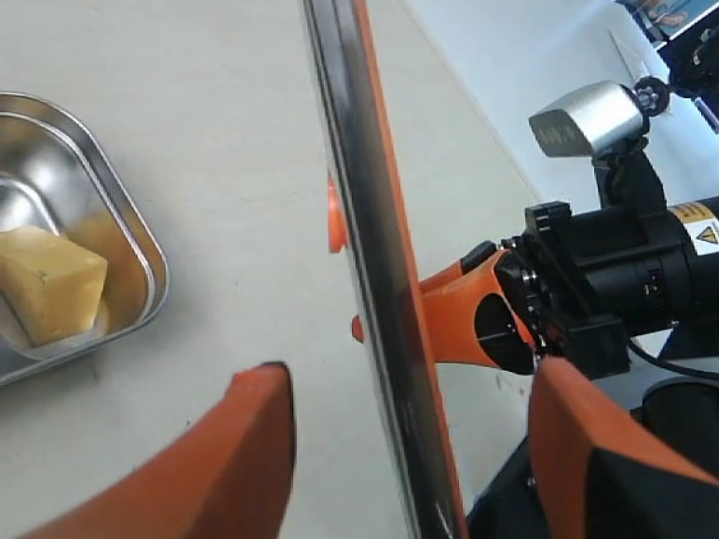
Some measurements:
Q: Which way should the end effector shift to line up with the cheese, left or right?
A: left
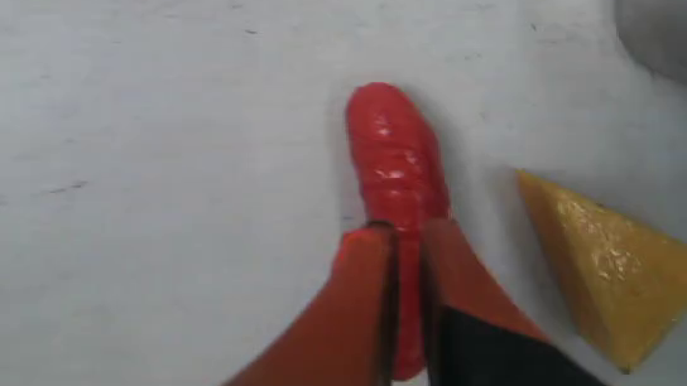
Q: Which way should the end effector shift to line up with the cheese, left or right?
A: right
